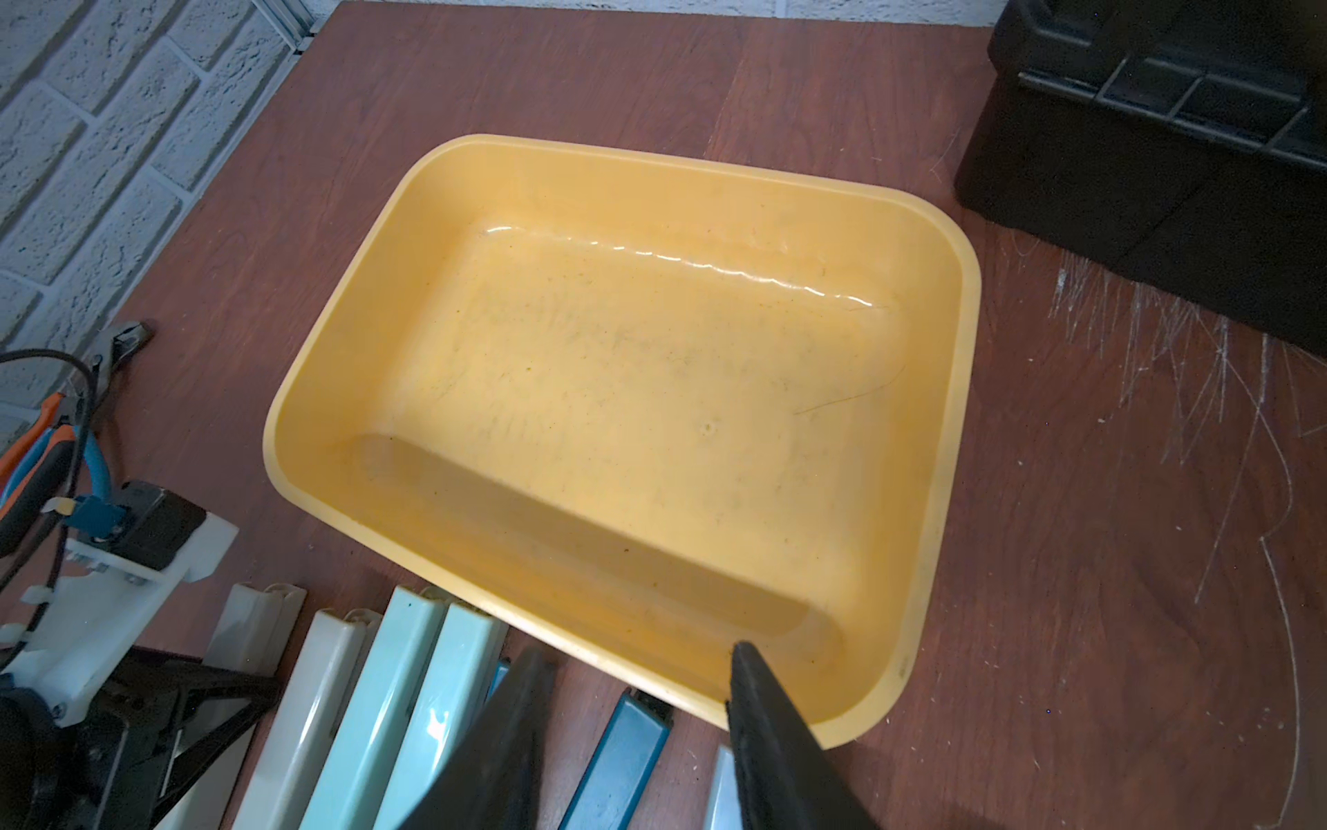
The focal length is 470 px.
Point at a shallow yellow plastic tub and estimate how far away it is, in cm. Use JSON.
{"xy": [619, 402], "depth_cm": 30.3}
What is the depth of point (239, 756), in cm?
27.7
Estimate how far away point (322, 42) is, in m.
0.524
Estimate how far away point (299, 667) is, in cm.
25.1
